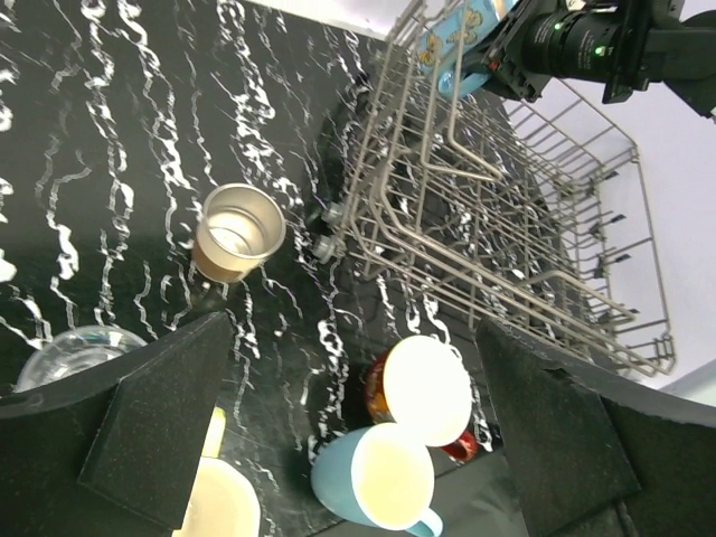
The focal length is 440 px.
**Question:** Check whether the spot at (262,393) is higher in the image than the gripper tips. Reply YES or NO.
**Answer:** NO

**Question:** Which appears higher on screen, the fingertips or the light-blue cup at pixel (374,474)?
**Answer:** the fingertips

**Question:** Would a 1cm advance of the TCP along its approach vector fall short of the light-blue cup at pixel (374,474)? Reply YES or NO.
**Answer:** YES

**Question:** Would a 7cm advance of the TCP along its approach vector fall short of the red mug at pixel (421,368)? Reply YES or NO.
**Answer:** YES

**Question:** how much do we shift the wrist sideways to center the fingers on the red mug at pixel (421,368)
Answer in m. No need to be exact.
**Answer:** 0.07 to the right

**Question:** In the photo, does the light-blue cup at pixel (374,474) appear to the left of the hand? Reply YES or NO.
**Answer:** NO

